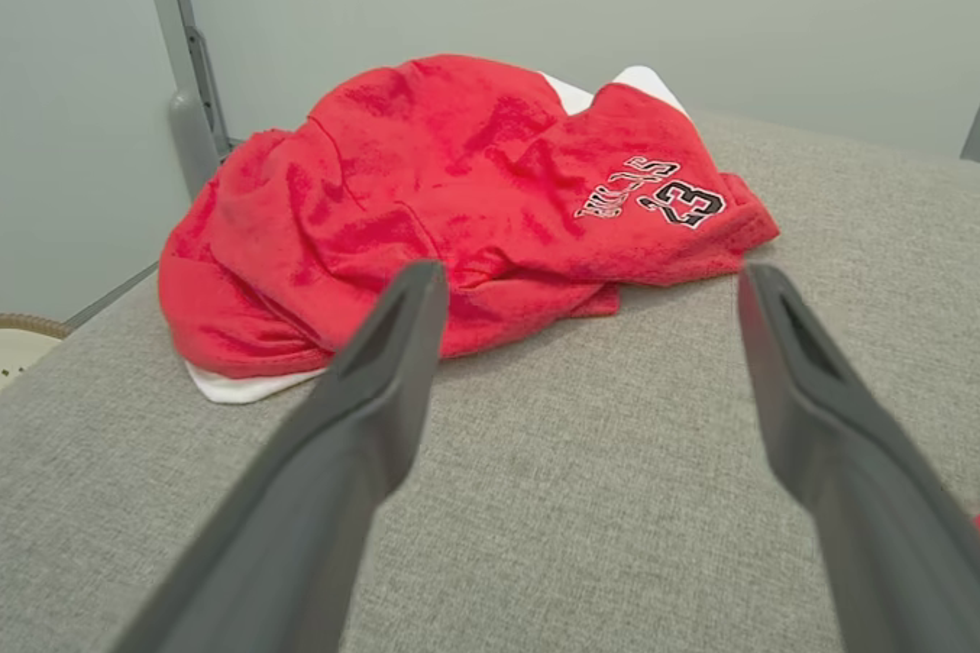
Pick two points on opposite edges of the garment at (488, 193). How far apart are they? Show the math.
Real size ≈ 24.1 cm
Endpoints: (159, 276), (699, 141)
Size in the image = √((699 - 159)² + (276 - 141)²) = 557 px
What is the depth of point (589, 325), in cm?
28.1
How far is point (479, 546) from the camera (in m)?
0.208
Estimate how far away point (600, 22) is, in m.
0.763
